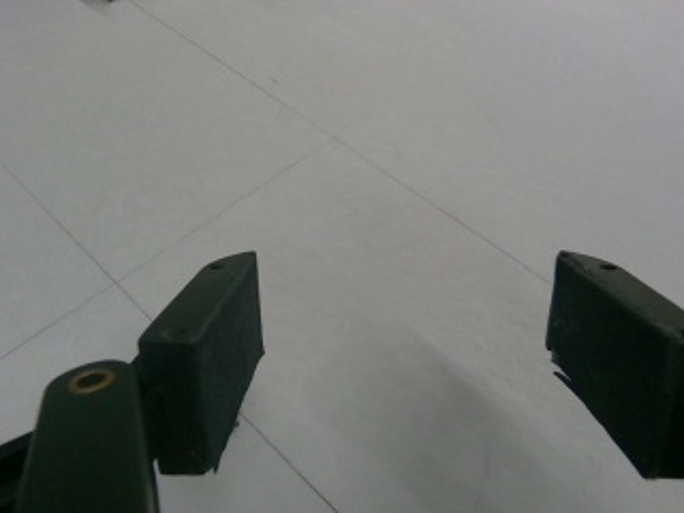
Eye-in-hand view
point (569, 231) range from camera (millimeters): 160
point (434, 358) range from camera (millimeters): 130
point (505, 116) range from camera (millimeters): 195
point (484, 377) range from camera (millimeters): 128
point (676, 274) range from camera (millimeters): 153
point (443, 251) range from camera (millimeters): 151
